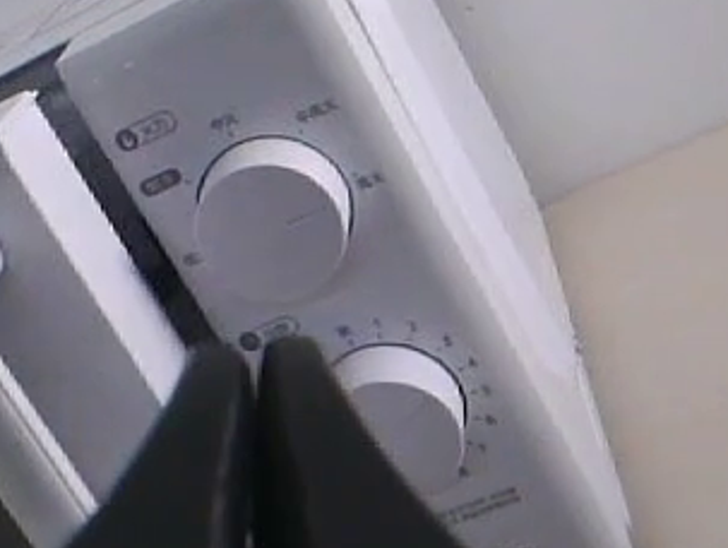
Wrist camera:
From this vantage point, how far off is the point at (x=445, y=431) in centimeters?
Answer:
35.9
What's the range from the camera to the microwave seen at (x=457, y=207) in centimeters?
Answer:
36.8
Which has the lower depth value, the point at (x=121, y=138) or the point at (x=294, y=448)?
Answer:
point at (x=294, y=448)
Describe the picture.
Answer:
A tilted close-up shows a silver-grey appliance panel, likely a microwave's, with two round dials and printed markings, and dark gripper fingers in front of it.
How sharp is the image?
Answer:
Rather blurry and low-resolution.
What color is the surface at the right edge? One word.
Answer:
Beige
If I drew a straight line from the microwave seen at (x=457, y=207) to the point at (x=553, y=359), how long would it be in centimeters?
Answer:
7.5
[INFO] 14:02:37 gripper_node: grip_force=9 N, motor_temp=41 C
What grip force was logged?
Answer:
The logged grip force was 9 N.
